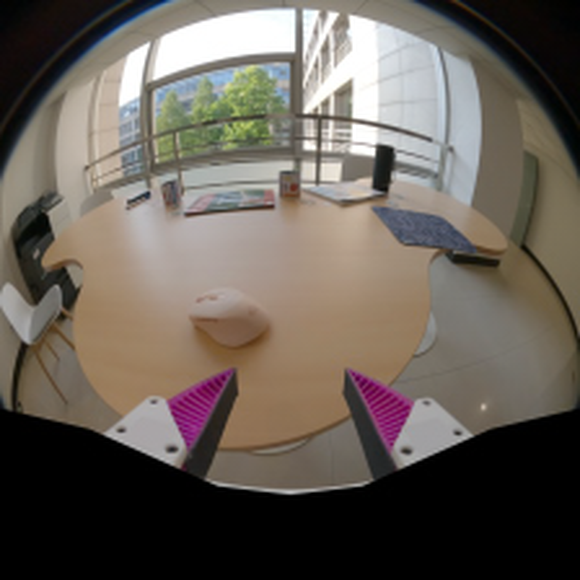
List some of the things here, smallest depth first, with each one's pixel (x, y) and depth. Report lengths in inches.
- pink computer mouse: [229, 317], 10.0 in
- dark blue patterned cloth: [415, 229], 21.2 in
- colorful book: [242, 198], 26.9 in
- colorful book: [350, 192], 28.9 in
- black cylindrical speaker: [384, 156], 29.3 in
- white chair: [356, 167], 55.8 in

